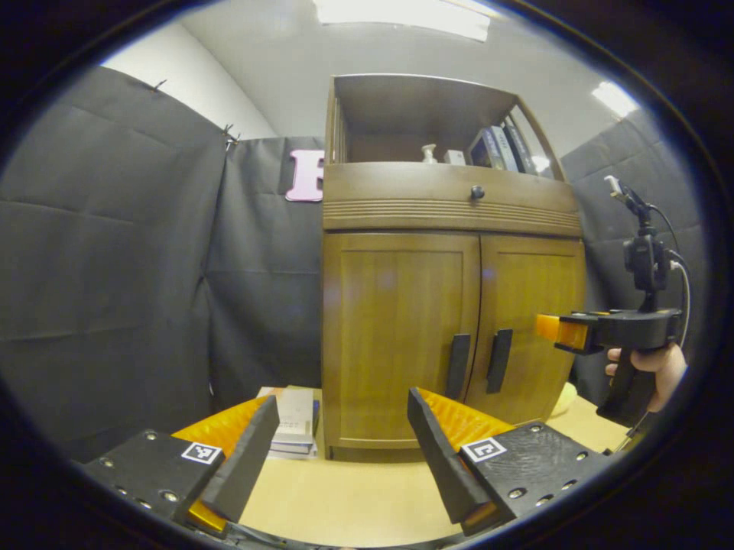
(1) How distant is pixel <465, 307> from pixel <193, 160>? (in m) Roughly is fine.
Solution: About 1.21 m, straight-line.
(2) Which is further off, the small bottle seen at <430, 153> or pixel <435, 186>?
Solution: Looks like the small bottle seen at <430, 153>.
(3) Need the closer of pixel <193, 160> and the shoe cabinet seen at <449, 305> to the camera.
Solution: Going with the shoe cabinet seen at <449, 305>.
